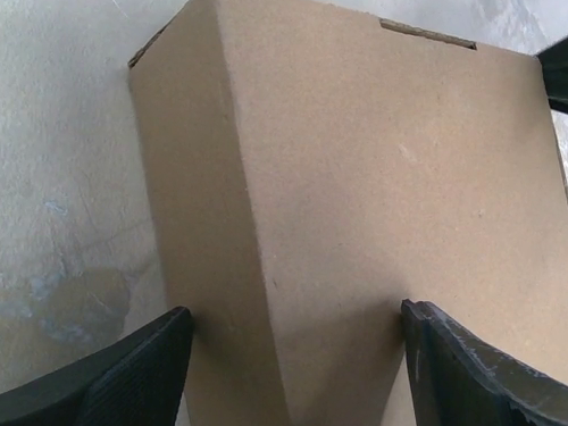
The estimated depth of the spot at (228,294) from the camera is 13.3 centimeters.
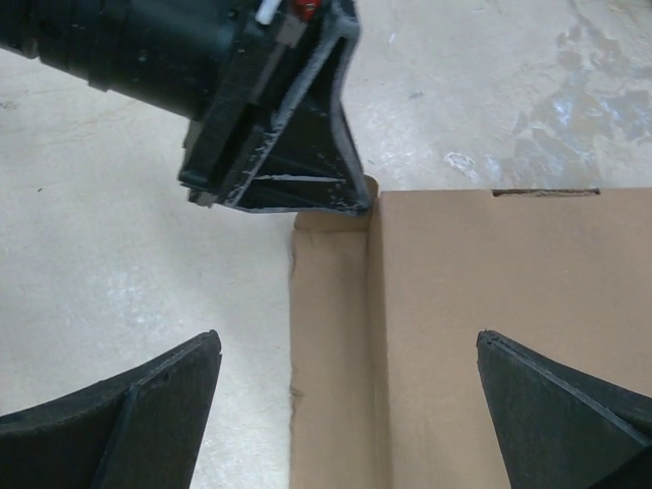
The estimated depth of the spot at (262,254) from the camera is 30.1 centimeters.
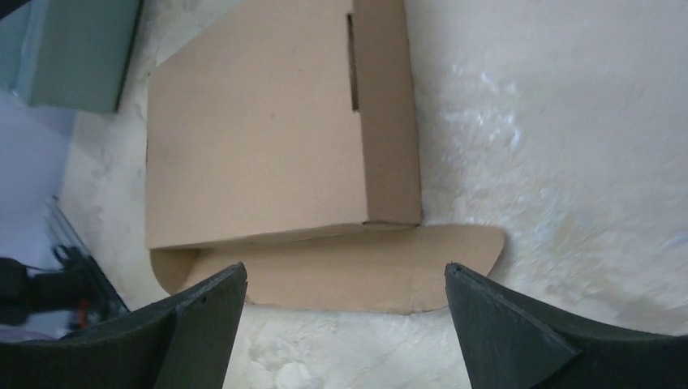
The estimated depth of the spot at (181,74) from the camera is 31.4 centimeters.
